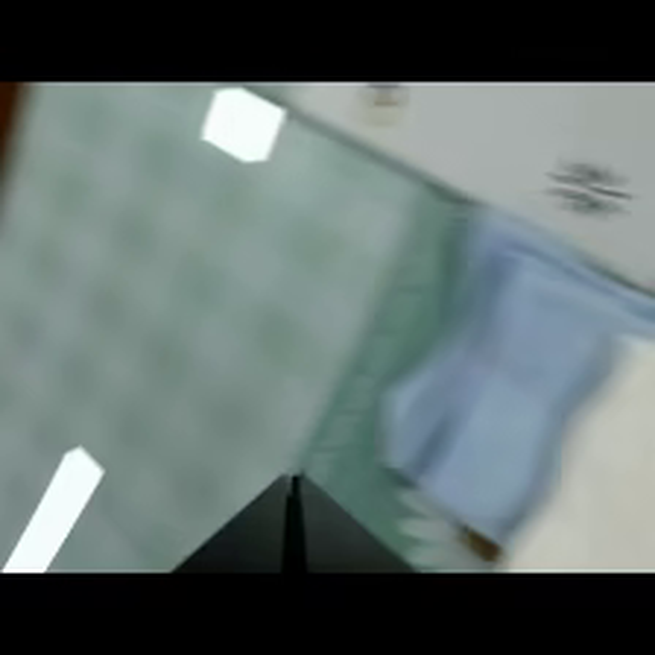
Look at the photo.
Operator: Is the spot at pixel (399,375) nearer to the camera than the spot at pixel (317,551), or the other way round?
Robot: the spot at pixel (317,551)
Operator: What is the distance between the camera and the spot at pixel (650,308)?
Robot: 16.7 inches
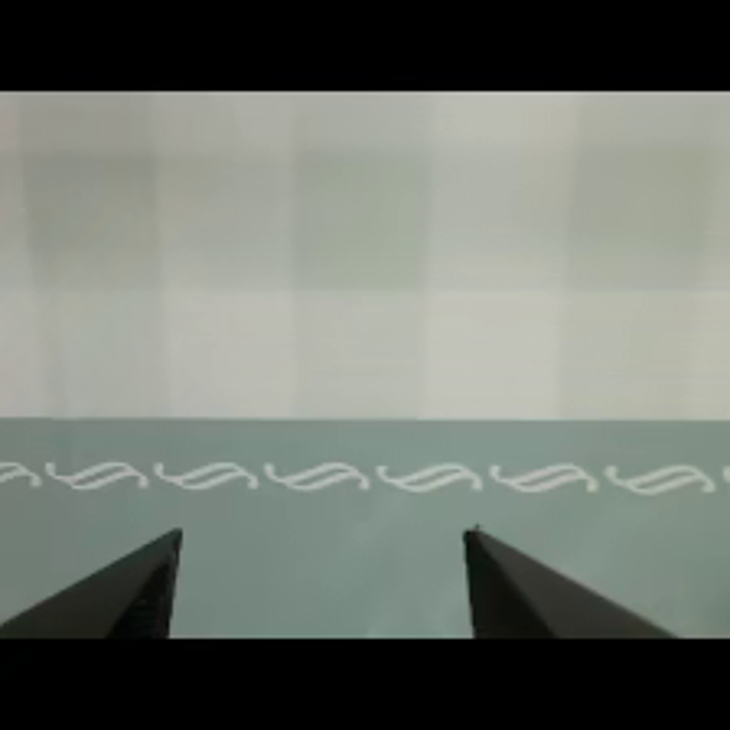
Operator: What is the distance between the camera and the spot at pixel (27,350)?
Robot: 10.1 inches
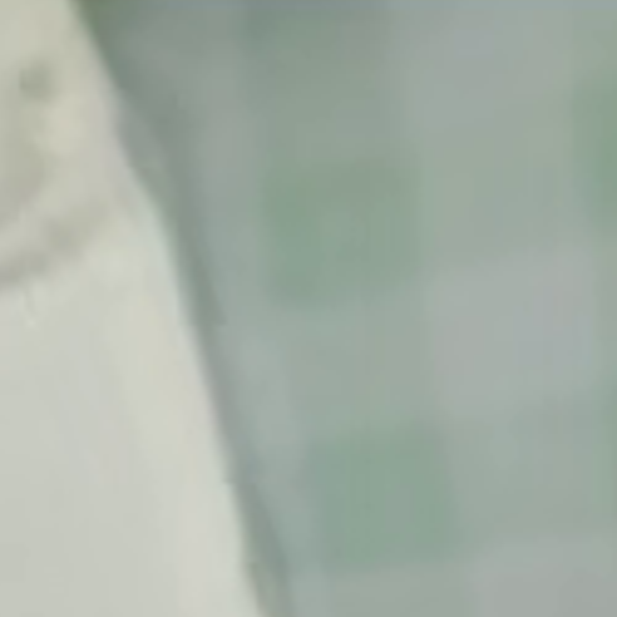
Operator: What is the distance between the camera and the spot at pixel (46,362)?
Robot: 14.2 inches
